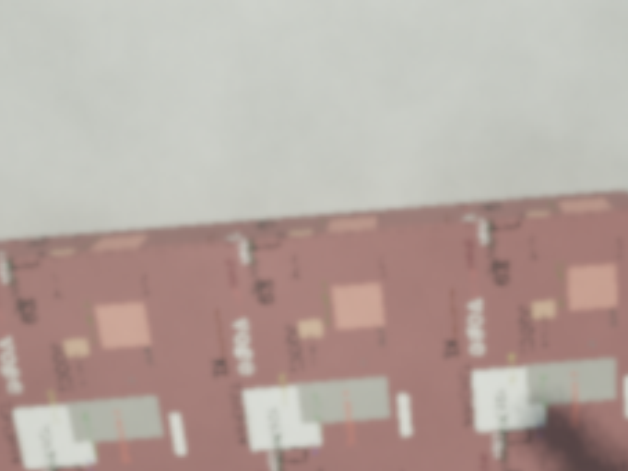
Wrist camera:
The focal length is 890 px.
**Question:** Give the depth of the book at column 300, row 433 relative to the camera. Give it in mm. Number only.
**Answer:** 291

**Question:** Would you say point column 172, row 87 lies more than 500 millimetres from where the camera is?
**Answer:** No

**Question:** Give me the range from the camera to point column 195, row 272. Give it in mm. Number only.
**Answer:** 279

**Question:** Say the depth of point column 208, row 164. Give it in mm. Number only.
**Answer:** 296

